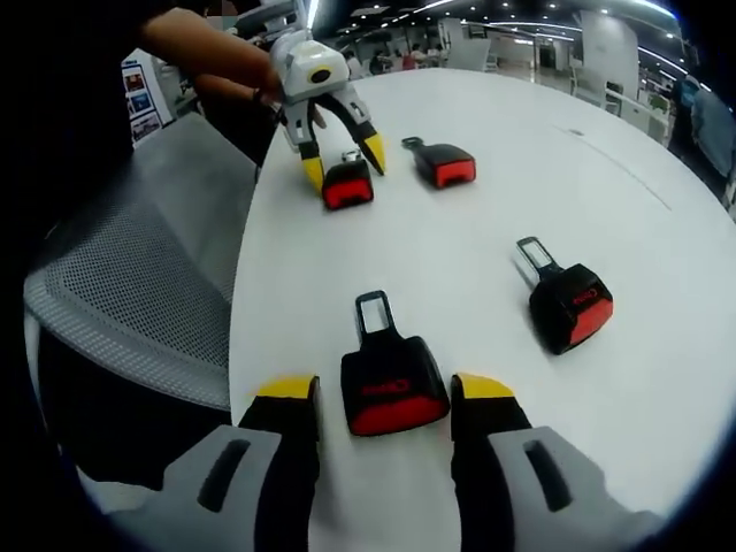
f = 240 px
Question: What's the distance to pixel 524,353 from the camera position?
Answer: about 125 mm

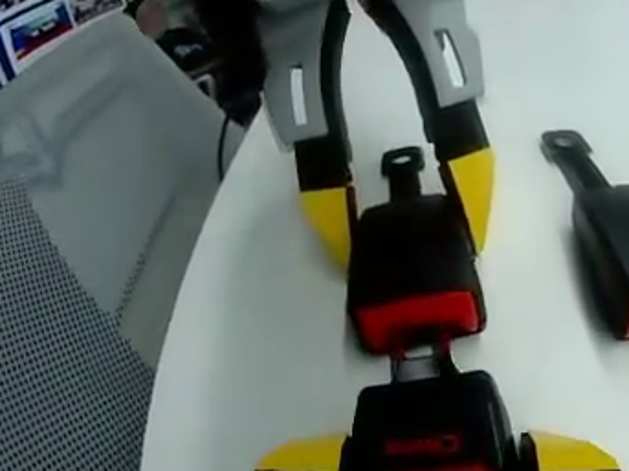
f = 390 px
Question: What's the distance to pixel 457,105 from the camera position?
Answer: about 156 mm

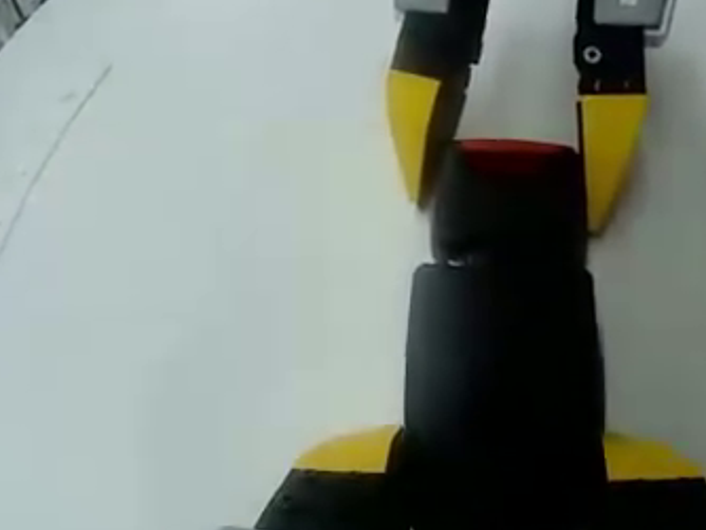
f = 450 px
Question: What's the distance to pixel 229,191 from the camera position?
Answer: about 200 mm

